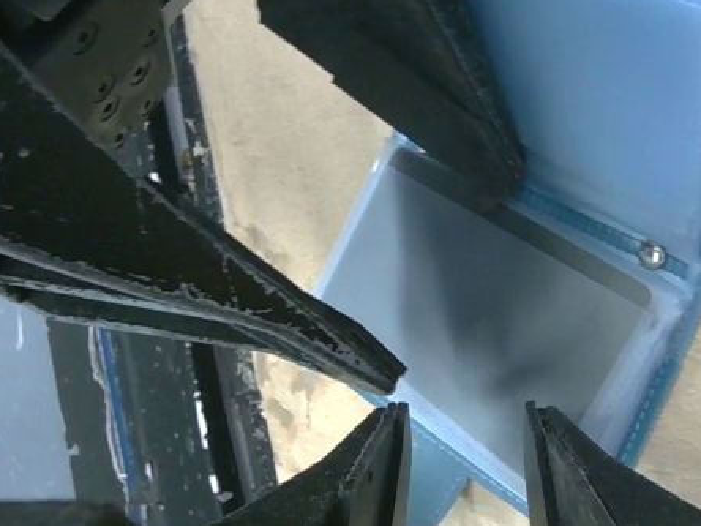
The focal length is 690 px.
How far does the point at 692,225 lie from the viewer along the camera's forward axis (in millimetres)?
130

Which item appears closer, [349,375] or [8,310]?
[349,375]

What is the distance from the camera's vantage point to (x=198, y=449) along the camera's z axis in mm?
290

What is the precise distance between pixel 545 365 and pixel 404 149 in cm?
7.3

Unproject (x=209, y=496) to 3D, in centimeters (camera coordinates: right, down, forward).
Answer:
(-5.5, 9.4, 28.8)

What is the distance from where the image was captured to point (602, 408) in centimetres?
14.7

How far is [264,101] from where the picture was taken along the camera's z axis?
0.255 metres

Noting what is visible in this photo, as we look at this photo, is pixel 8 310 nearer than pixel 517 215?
No

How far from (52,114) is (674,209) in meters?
0.109

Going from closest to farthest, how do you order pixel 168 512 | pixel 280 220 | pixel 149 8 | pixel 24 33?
pixel 24 33, pixel 149 8, pixel 280 220, pixel 168 512

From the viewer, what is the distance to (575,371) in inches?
6.01

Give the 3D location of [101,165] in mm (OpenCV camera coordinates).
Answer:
(-32, -13, 96)

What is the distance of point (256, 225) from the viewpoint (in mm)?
262

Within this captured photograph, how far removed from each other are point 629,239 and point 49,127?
0.114 m

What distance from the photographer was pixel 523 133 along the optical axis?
0.503ft

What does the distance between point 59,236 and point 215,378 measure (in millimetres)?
200

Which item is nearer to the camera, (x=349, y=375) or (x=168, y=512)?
(x=349, y=375)

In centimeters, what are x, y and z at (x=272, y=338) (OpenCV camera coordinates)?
(-1.4, 1.4, 13.4)

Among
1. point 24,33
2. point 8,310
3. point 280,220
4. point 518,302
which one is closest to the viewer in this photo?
point 24,33

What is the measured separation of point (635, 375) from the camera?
143mm

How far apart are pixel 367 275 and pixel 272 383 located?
0.081 meters

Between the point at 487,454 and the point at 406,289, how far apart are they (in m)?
0.049

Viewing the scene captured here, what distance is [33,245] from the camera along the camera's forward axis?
3.68 inches
